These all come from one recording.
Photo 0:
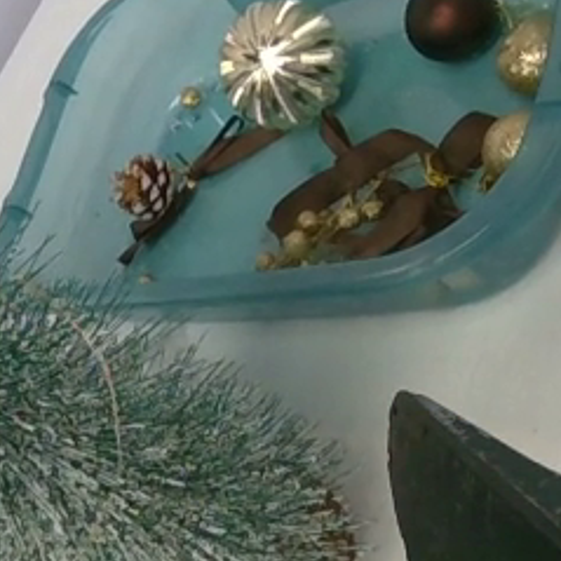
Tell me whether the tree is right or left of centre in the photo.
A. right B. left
B
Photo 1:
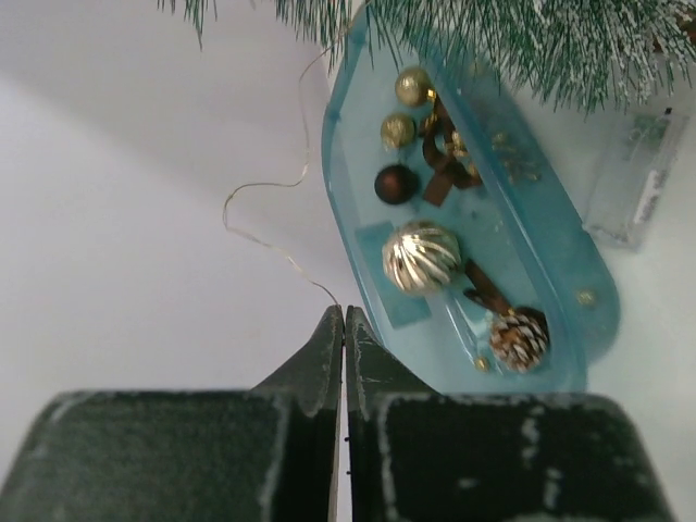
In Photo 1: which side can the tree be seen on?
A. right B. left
A
